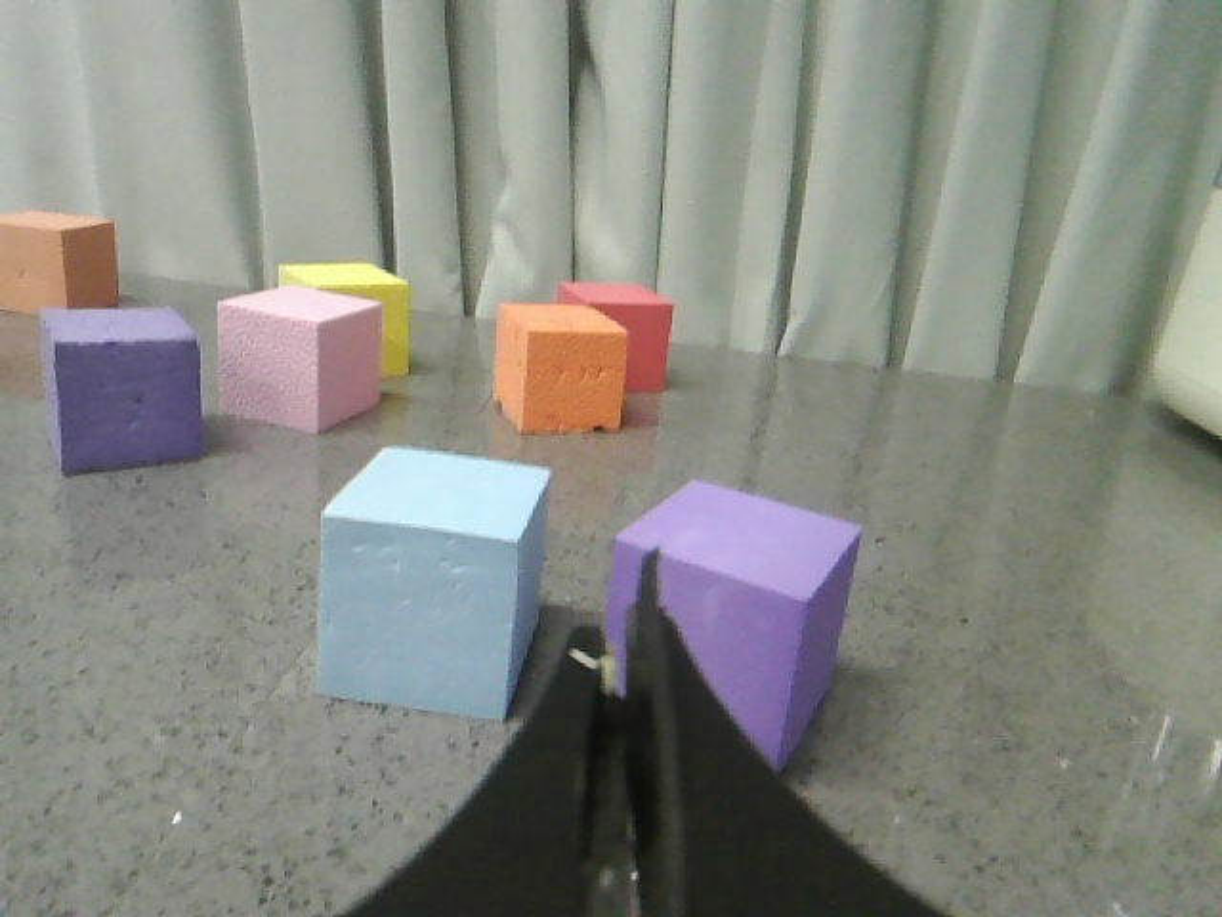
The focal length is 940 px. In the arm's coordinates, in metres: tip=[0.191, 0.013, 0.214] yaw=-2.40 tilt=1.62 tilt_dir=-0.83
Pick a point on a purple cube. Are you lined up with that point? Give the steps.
Purple cube: at (121, 367)
Spot straight below the gripper: (629, 694)
Offset right in the image ≈ -0.216 m
Offset up in the image ≈ 0.303 m
Image right, in the arm's axes = (cos(yaw), sin(yaw)) = (cos(-2.40), sin(-2.40)) = (-0.737, -0.675)
Image up, in the arm's axes = (-sin(yaw), cos(yaw)) = (0.675, -0.737)
Move = offset right × image right + offset up × image up = -0.216 × (-0.737, -0.675) + 0.303 × (0.675, -0.737) = (0.364, -0.078) m
New position = tip + move = (0.191, 0.013) + (0.364, -0.078) = (0.555, -0.065) m
Distance to move = √(0.364² + (-0.078)²) = 0.372 m
Lined up (within 0.02 m)? 0.372 ≥ 0.02, so no
